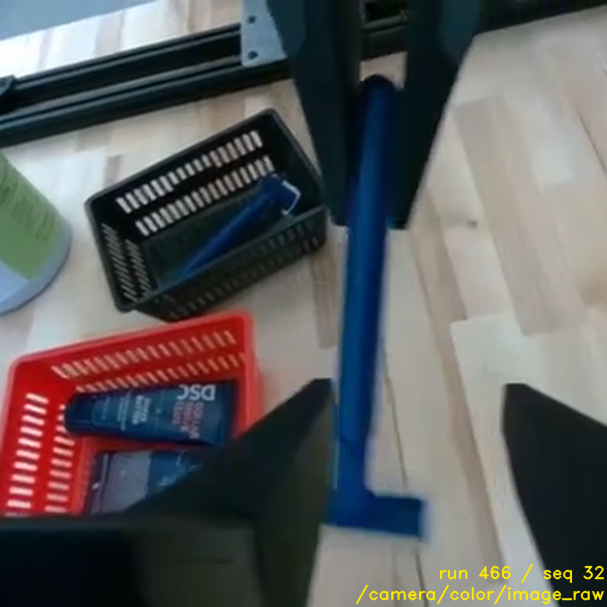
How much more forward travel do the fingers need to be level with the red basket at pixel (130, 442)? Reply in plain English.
It's 7.9 inches.

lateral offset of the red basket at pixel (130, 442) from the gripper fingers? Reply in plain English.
Roughly 6.4 inches to the left.

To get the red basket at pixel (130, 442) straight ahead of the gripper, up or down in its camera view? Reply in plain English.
Looks like down.

